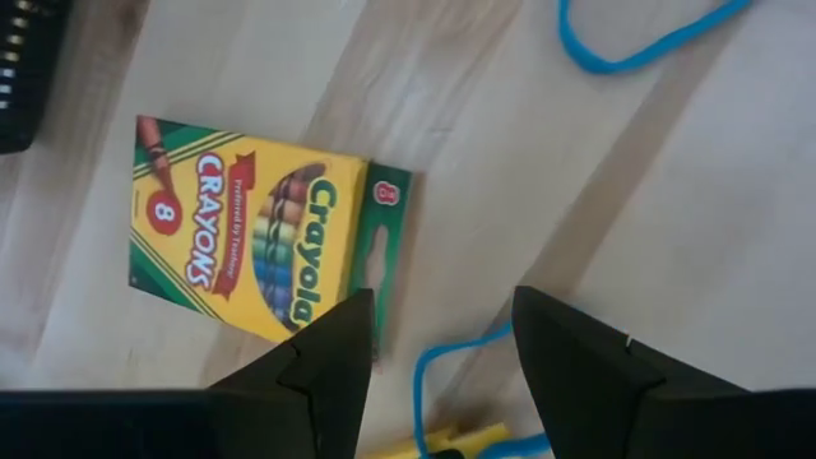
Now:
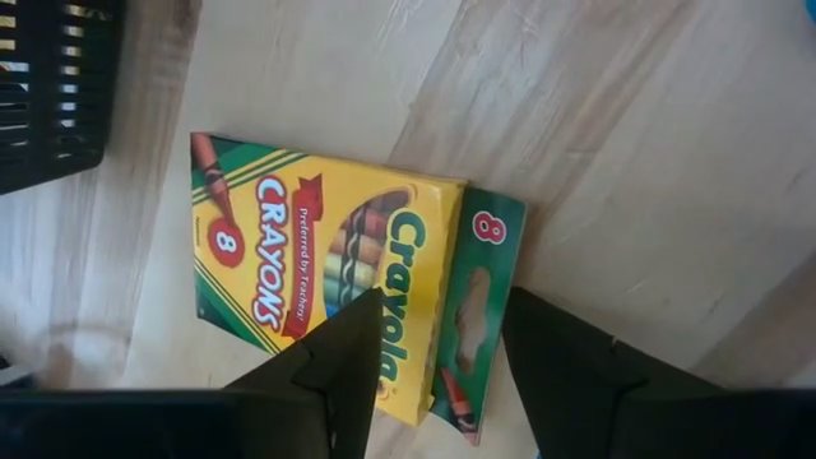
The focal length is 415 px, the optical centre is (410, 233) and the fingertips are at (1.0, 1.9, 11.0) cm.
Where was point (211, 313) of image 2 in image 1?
[144, 280]
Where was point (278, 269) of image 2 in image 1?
[212, 233]
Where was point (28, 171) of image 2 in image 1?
out of view
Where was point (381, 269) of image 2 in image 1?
[302, 227]
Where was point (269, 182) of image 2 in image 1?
[209, 158]
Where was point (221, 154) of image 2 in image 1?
[165, 135]
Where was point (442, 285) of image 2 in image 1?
[350, 239]
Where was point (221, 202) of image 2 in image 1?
[162, 176]
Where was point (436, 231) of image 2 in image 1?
[345, 195]
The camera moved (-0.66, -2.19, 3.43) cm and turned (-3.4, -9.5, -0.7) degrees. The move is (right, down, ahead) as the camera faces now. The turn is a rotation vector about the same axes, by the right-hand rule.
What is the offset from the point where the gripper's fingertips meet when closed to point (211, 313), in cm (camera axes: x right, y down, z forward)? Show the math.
In image 1: (144, 280)
Lens distortion: small
With the camera's turn undone = (144, 280) rotated by (3.4, 9.5, 0.7) degrees = (233, 250)
Parallax in y = 250 − 313 = -63 px
Pixels from centre = 250 − 233 = 17 px
Depth = (focal length × move down − pixels from centre × move ahead) ÷ parallax = (415 × (-2.19) − 17 × 3.43) ÷ (-63) = (-908.85 − 58.31) ÷ (-63) = -967.16 ÷ (-63) = 15.4 cm
Right of the camera = (x − centre x) × depth ÷ focal length = (211 − 410) × 15.4 ÷ 415 = -7.4 cm
Down from the camera = (y − centre y) × depth ÷ focal length = (313 − 233) × 15.4 ÷ 415 = 3.0 cm
From the fingertips = (right, down, depth) − fingertips = (-7.4, 3.0, 15.4) − (1.0, 1.9, 11.0) = (-8.4, 1.1, 4.4) cm
Would closing now pinch that exact spot? no
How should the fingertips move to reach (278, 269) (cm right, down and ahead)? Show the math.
In image 1: (212, 233)
Lens distortion: small
With the camera's turn undone = (212, 233) rotated by (3.4, 9.5, 0.7) degrees = (291, 207)
Parallax in y = 207 − 269 = -62 px
Pixels from centre = 207 − 233 = -26 px
Depth = (focal length × move down − pixels from centre × move ahead) ÷ parallax = (415 × (-2.19) − (-26) × 3.43) ÷ (-62) = (-908.85 − (-89.18)) ÷ (-62) = -819.67 ÷ (-62) = 13.2 cm
Right of the camera = (x − centre x) × depth ÷ focal length = (278 − 410) × 13.2 ÷ 415 = -4.2 cm
Down from the camera = (y − centre y) × depth ÷ focal length = (269 − 233) × 13.2 ÷ 415 = 1.1 cm
From the fingertips = (right, down, depth) − fingertips = (-4.2, 1.1, 13.2) − (1.0, 1.9, 11.0) = (-5.2, -0.8, 2.2) cm
Would closing now pinch that exact spot? no
